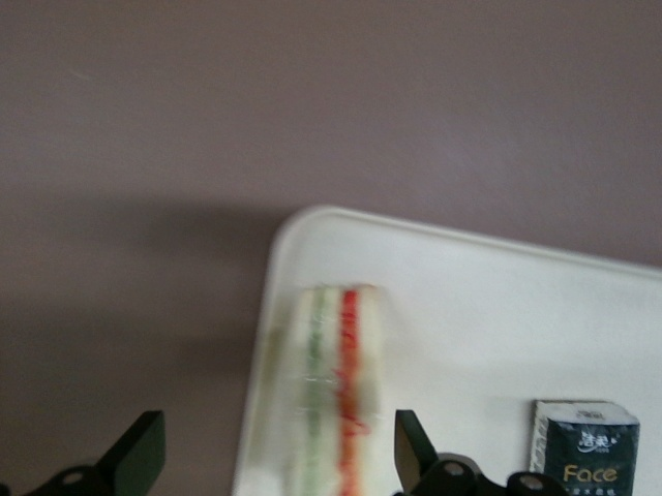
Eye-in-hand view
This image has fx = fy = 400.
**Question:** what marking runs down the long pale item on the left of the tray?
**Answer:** red and green stripes

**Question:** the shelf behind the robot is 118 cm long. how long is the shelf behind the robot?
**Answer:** 118 cm

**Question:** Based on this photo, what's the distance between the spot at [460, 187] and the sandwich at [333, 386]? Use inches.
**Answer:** Somewhere around 5.6 inches.

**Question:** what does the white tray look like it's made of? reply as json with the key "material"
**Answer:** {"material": "plastic"}

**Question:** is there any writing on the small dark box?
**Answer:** yes, there's lettering on the front of the dark box.

